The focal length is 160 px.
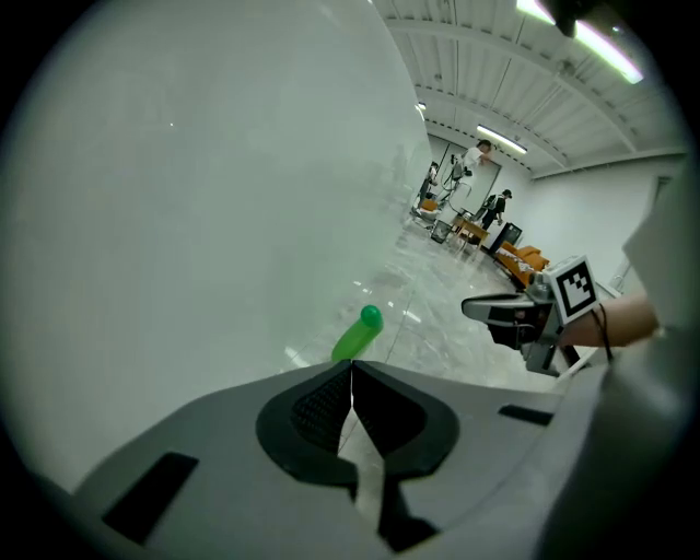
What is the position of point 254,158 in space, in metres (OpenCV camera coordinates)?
(-0.065, -0.083, 0.089)

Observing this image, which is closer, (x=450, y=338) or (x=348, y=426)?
(x=348, y=426)

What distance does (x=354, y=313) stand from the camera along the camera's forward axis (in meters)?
0.561

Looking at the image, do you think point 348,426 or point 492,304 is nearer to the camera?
point 492,304

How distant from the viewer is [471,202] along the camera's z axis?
4.103 metres

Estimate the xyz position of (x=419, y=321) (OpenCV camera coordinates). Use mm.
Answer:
(280, 167, 631)

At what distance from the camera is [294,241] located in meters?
0.180

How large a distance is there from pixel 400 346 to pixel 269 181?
538 mm

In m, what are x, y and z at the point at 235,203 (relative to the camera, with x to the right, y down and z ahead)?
(-0.081, -0.054, 0.098)

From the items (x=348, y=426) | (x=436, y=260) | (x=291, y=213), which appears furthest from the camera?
(x=436, y=260)

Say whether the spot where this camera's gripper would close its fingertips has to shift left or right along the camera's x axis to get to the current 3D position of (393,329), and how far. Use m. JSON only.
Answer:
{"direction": "right", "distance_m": 0.141}

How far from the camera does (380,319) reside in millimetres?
242

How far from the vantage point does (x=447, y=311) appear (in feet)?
2.497

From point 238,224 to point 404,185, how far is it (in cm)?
44.6

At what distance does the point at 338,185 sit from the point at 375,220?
0.668 feet

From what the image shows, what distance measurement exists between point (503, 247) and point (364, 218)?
421.4 cm

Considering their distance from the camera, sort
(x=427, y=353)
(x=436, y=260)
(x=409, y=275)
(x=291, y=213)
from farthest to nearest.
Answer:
(x=436, y=260) > (x=409, y=275) > (x=427, y=353) > (x=291, y=213)

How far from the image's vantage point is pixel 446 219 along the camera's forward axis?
2207 millimetres

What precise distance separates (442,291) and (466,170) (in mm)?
2224

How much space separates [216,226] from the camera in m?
0.094

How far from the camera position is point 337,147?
14.4cm

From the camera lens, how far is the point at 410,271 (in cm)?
98.6

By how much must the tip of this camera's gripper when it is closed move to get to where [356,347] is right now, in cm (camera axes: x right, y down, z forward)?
(0.1, 5.5, 14.5)

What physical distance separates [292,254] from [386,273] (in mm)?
723

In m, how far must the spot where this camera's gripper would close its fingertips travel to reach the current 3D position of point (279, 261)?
0.133

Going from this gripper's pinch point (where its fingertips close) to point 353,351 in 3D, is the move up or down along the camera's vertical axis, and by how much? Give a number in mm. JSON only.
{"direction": "down", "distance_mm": 65}

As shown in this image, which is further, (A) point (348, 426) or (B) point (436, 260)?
(B) point (436, 260)
